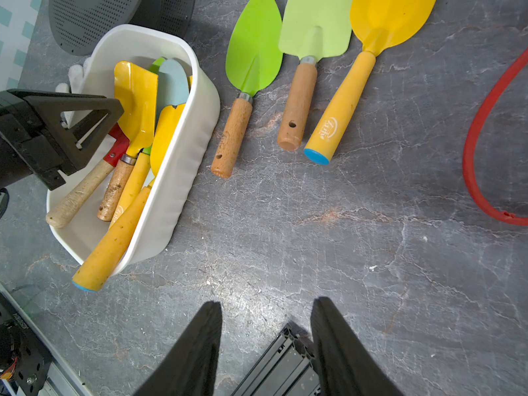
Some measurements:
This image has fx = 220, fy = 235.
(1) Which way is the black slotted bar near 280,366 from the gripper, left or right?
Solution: right
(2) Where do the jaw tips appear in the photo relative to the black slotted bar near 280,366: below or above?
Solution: above
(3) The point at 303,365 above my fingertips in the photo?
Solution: no
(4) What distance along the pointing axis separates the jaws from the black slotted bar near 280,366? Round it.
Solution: 0.05 m
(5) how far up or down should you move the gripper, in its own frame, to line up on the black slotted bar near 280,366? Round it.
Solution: down by 0.14 m
